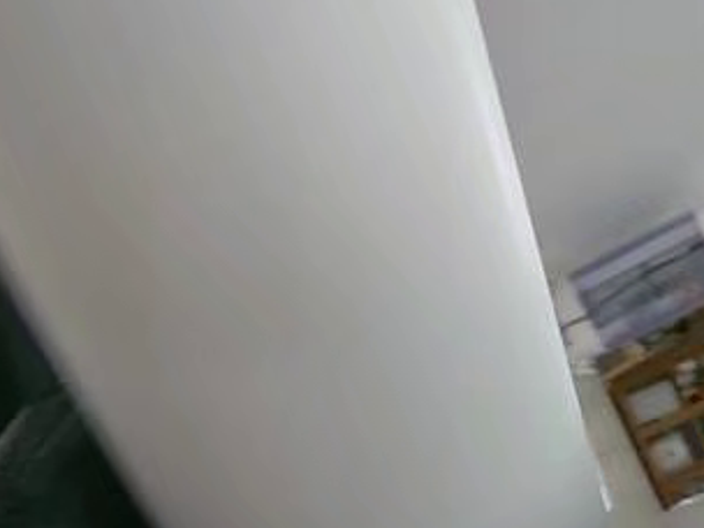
please estimate depth for the point at [179, 478]
A) 10 millimetres
B) 68 millimetres
C) 35 millimetres
D) 18 millimetres
B)
please estimate depth for the point at [98, 475]
A) 41 millimetres
B) 25 millimetres
C) 68 millimetres
C)
please estimate depth for the point at [98, 204]
A) 94 millimetres
B) 61 millimetres
C) 39 millimetres
D) 146 millimetres
B)
please estimate depth for the point at [286, 482]
A) 66 millimetres
B) 35 millimetres
A)
please estimate depth for the point at [441, 424]
A) 66 millimetres
B) 100 millimetres
A)
please estimate depth for the point at [387, 170]
A) 132 millimetres
B) 282 millimetres
C) 61 millimetres
C)
How far into the scene is the point at [392, 255], counting from the camera?
A) 17 millimetres
B) 9 millimetres
C) 32 millimetres
D) 62 millimetres
D)
